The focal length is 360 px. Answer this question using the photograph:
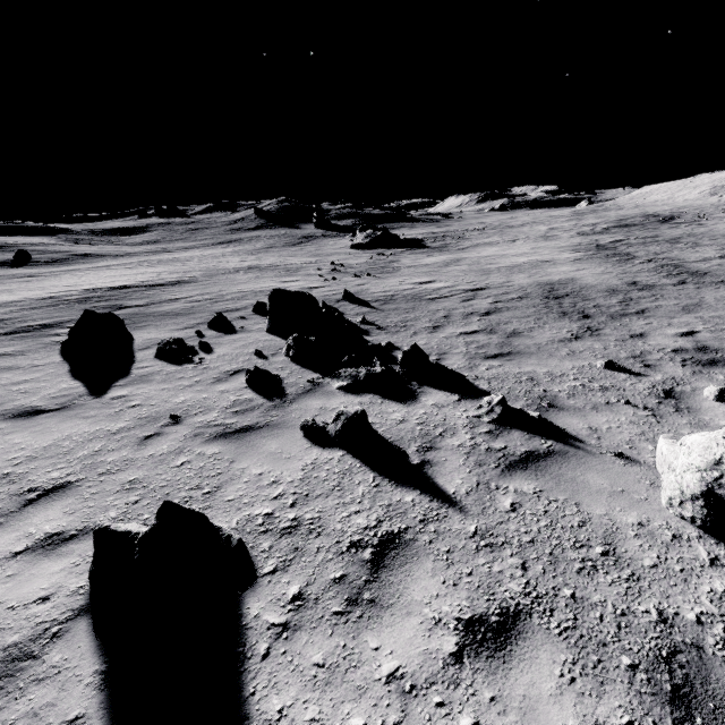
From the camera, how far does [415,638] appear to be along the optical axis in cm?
263

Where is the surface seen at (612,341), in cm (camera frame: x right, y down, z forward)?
(606, -51, 880)

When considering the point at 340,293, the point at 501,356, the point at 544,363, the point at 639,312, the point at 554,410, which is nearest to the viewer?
the point at 554,410

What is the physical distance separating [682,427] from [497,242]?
32.9 metres

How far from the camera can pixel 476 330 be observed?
1031 centimetres

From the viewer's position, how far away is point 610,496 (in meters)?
3.91

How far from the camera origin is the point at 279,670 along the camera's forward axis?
96.5 inches

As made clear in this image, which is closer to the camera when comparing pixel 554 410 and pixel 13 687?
pixel 13 687

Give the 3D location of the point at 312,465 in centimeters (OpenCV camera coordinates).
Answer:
(-65, 132, 467)

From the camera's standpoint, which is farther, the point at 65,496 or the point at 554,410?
the point at 554,410

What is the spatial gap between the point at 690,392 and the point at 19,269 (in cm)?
5434

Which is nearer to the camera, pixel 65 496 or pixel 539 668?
pixel 539 668

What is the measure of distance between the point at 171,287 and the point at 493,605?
2307 centimetres

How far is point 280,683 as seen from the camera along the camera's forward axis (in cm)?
237

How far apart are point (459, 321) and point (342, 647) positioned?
32.5 ft

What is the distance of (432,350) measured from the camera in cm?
891

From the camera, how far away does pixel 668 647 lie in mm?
2514

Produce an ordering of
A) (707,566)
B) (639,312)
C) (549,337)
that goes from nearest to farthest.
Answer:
(707,566) → (549,337) → (639,312)

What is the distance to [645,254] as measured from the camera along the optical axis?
2114 centimetres

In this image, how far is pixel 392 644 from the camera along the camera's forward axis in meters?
2.59

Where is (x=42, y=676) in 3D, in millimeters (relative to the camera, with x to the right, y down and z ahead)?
(-2166, 2127, 2453)

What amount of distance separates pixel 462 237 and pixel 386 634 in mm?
44954

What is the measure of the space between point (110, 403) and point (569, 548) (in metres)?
7.52
